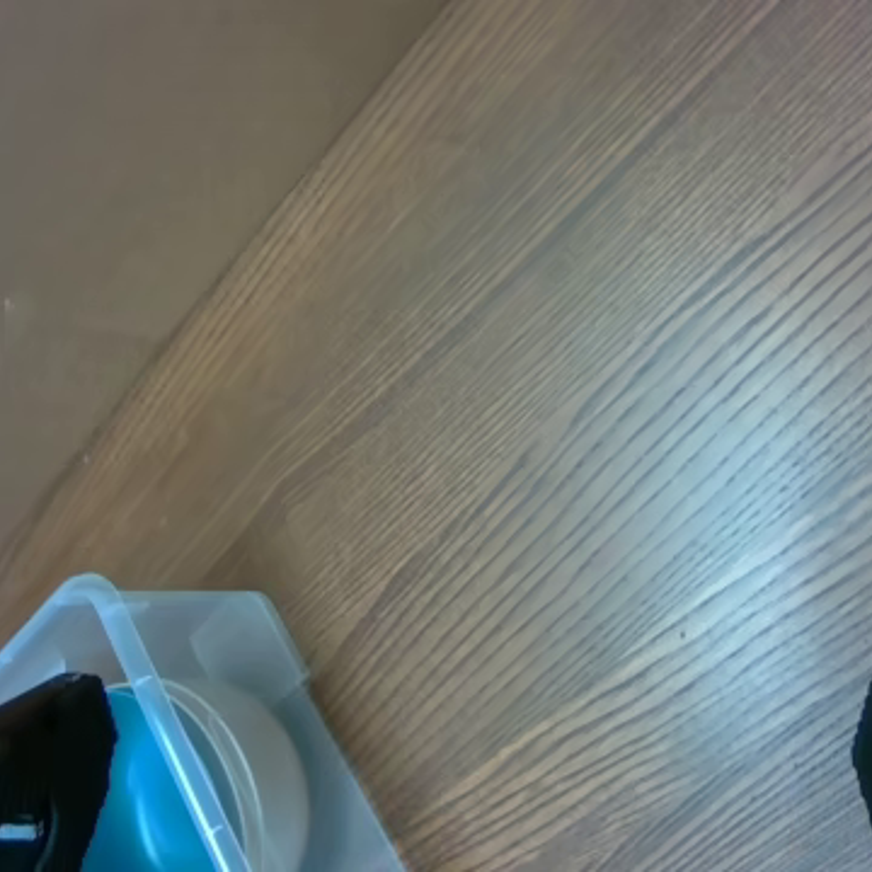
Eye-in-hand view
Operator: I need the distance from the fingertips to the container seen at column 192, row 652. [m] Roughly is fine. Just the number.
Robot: 0.43
